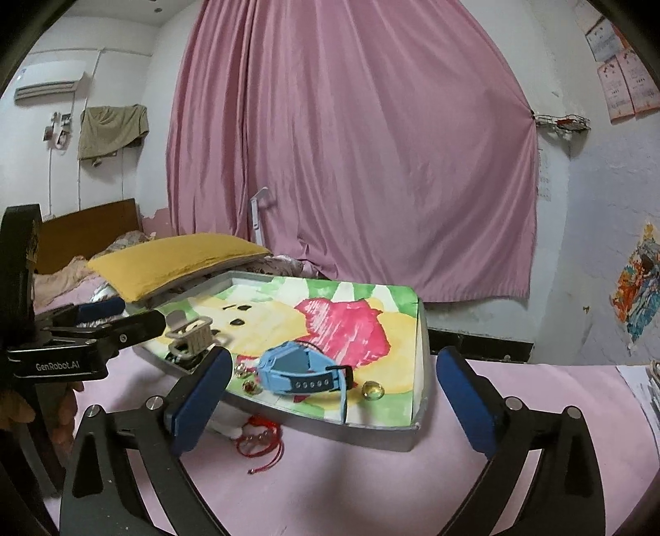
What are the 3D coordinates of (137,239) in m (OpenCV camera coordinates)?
(-1.757, -0.352, 1.789)

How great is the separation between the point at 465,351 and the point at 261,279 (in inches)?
53.26

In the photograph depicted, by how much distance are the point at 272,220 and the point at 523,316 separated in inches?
61.93

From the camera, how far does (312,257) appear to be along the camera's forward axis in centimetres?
142.5

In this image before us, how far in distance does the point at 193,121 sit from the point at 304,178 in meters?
1.044

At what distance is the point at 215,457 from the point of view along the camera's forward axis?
147 mm

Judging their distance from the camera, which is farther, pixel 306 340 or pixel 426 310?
pixel 426 310

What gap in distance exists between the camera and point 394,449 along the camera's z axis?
0.159 meters

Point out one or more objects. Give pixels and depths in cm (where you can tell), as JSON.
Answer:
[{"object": "watch", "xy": [301, 373]}, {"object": "red string bracelet", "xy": [260, 441]}, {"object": "gold ring", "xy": [372, 390]}, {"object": "tray", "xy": [371, 435], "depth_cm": 15.4}]

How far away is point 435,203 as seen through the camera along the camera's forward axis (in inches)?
42.62

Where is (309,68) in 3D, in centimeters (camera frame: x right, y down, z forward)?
(-12.3, -116.7, 104.7)

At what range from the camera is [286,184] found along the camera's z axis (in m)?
1.366

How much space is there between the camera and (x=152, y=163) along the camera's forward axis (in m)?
1.744

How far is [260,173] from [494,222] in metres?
1.325

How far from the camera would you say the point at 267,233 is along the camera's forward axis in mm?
1475

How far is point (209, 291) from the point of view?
1.333 ft

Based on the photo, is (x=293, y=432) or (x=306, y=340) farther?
(x=306, y=340)

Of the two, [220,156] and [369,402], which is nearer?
[369,402]
